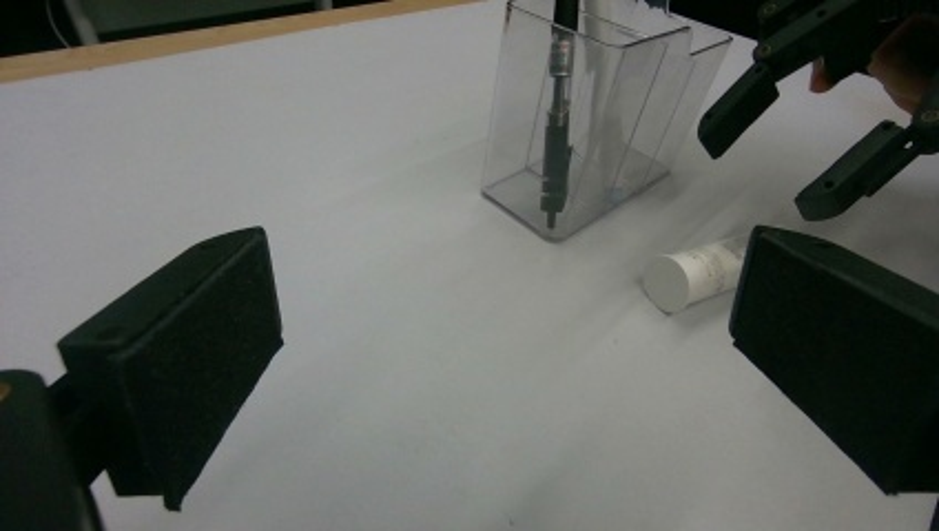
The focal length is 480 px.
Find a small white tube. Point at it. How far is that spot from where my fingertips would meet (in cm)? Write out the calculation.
Where the fingertips would meet: at (513, 293), depth ≈ 11.2 cm
Small white tube: at (692, 275), depth ≈ 21.0 cm
Forward = object depth - fingertip depth = 21.0 - 11.2 = 9.8 cm
Right of the fingertips ≈ 8.8 cm
Down from the fingertips ≈ -0.2 cm
Total distance = sqrt(forward^2 + right^2 + down^2) = sqrt(9.8^2 + 8.8^2 + (-0.2)^2) = 13.2 cm
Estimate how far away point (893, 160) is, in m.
0.179
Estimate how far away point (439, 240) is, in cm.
24.8
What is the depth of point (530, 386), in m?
0.188
